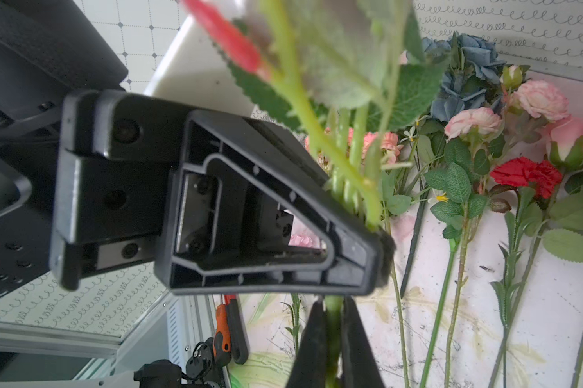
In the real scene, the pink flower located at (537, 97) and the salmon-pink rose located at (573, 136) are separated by 5.8 centimeters, point to point.
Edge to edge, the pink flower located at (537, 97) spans 4.4 centimeters.
